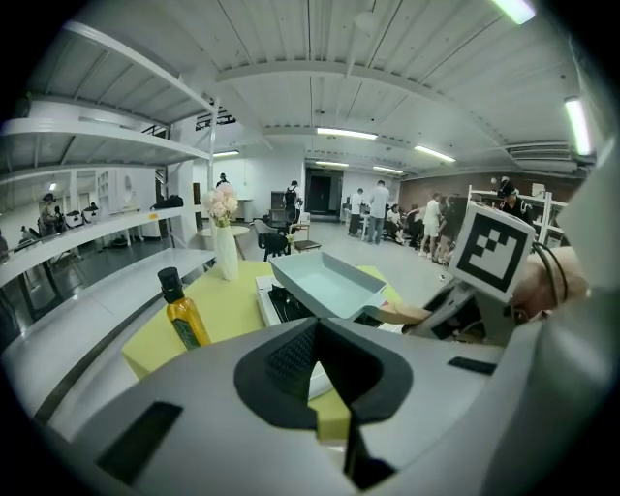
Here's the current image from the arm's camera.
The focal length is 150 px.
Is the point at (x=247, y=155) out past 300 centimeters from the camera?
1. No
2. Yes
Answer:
2.
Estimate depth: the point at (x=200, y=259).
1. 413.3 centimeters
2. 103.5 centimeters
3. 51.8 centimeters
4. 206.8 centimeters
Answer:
2.
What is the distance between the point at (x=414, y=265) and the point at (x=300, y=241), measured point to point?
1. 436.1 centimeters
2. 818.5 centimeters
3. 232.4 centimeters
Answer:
3.
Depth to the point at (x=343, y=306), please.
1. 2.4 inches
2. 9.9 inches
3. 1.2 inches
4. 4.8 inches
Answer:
2.
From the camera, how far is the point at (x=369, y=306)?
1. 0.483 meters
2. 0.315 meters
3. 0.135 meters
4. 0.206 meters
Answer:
4.
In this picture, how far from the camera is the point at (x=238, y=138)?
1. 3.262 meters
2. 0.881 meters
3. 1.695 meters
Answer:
1.
